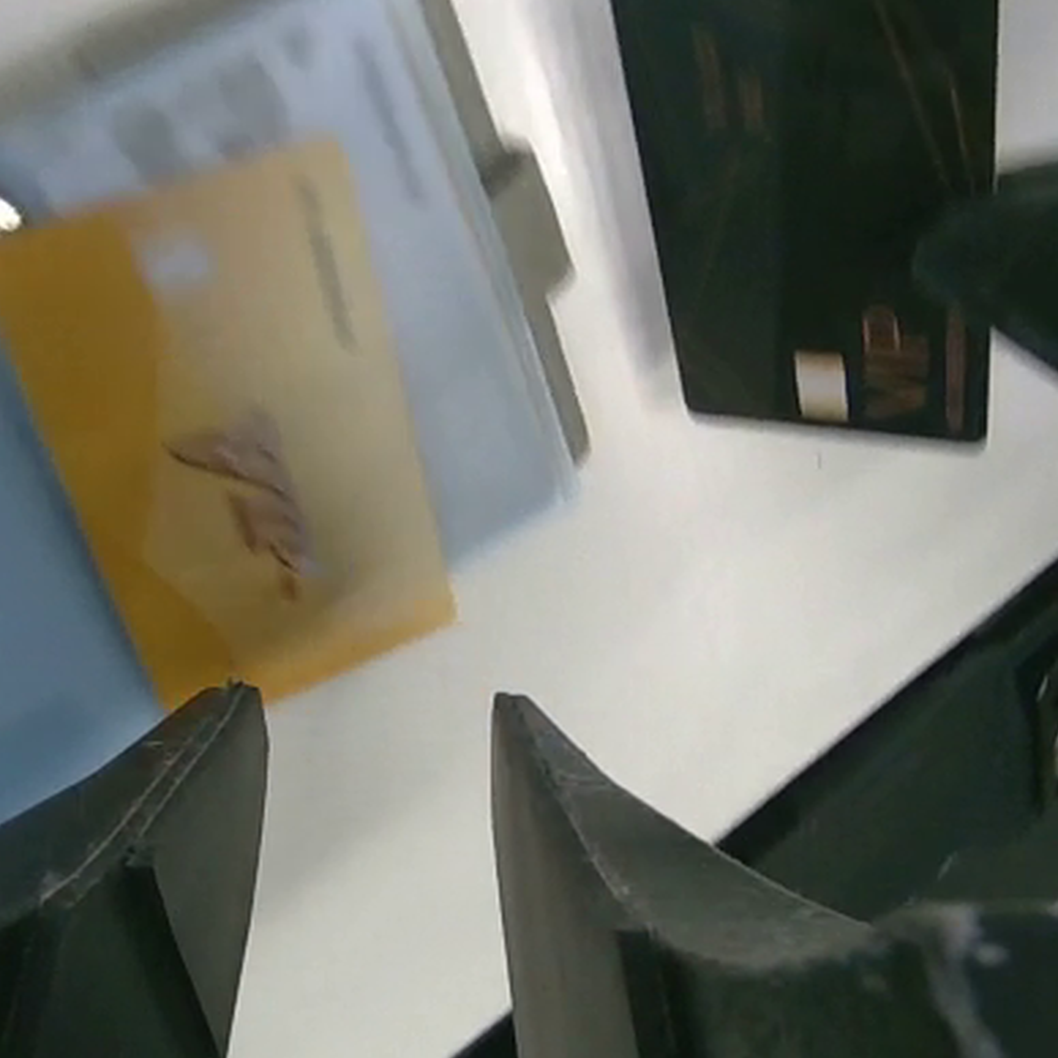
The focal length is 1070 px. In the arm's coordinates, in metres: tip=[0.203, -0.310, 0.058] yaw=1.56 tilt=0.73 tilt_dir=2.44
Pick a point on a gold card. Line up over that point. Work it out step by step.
Gold card: pixel (194, 334)
Where the gripper would land: (276, 624)
Error right in the image ≈ -0.012 m
Error up in the image ≈ 0.048 m
Image right, in the arm's axes = (cos(yaw), sin(yaw)) = (cos(1.56), sin(1.56)) = (0.011, 1.000)
Image up, in the arm's axes = (-sin(yaw), cos(yaw)) = (-1.000, 0.011)
Move = error right × image right + error up × image up = -0.012 × (0.011, 1.000) + 0.048 × (-1.000, 0.011) = (-0.048, -0.011) m
Target = tip + move = (0.203, -0.310) + (-0.048, -0.011) = (0.155, -0.321) m
Distance to move = √((-0.048)² + (-0.011)²) = 0.049 m
Lined up already (within 0.02 m)? 0.049 ≥ 0.02, so no
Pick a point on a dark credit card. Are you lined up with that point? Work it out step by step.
Dark credit card: pixel (808, 66)
Where the gripper would land: (276, 624)
Error right in the image ≈ 0.068 m
Error up in the image ≈ 0.085 m
Image right, in the arm's axes = (cos(yaw), sin(yaw)) = (cos(1.56), sin(1.56)) = (0.011, 1.000)
Image up, in the arm's axes = (-sin(yaw), cos(yaw)) = (-1.000, 0.011)
Move = error right × image right + error up × image up = 0.068 × (0.011, 1.000) + 0.085 × (-1.000, 0.011) = (-0.084, 0.069) m
Target = tip + move = (0.203, -0.310) + (-0.084, 0.069) = (0.119, -0.241) m
Distance to move = √((-0.084)² + 0.069²) = 0.109 m
Lined up (within 0.02 m)? 0.109 ≥ 0.02, so no
